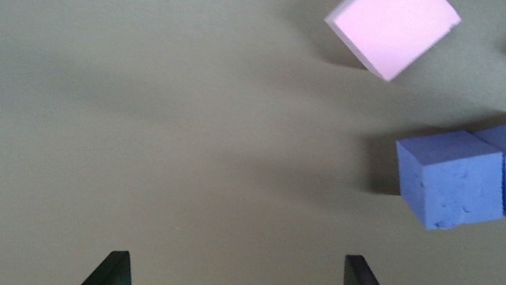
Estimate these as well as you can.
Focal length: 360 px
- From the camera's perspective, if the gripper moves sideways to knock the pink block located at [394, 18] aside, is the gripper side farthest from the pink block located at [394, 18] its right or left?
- left
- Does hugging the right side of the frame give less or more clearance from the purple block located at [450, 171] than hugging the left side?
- less
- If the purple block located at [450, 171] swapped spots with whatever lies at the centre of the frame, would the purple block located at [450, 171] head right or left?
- left
